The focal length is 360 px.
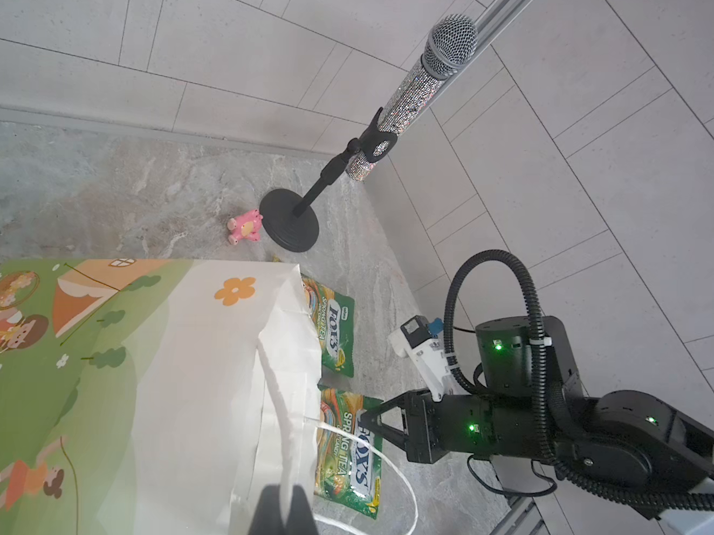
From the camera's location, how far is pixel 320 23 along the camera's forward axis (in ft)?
1.84

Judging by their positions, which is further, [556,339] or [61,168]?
[61,168]

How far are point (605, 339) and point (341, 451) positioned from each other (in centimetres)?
45.9

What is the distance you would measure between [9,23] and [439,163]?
70.4 cm

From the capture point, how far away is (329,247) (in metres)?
0.67

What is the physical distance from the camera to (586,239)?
2.166ft

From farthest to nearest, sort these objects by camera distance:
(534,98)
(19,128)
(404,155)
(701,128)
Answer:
1. (404,155)
2. (534,98)
3. (701,128)
4. (19,128)

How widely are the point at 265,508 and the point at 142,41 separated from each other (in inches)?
21.45

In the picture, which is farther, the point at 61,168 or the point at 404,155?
the point at 404,155

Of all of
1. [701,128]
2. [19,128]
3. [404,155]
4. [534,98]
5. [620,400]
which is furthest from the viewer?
[404,155]

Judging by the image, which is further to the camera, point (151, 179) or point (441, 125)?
point (441, 125)

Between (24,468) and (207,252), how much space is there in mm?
371

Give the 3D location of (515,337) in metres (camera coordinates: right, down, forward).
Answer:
(0.138, 0.061, 0.363)

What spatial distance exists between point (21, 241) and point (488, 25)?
78.4 centimetres

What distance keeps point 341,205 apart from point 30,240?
1.754 ft

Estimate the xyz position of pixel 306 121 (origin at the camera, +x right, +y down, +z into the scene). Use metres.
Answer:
(-0.107, -0.266, 0.722)

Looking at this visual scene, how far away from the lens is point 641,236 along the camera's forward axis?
0.62 m

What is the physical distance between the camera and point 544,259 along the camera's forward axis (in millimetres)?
695

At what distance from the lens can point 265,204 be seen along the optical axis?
591mm

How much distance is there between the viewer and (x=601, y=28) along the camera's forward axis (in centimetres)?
63.8

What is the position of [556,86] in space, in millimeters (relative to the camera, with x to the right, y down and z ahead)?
(302, -265, 674)

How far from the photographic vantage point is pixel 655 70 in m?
0.61

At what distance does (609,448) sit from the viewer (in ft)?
1.06
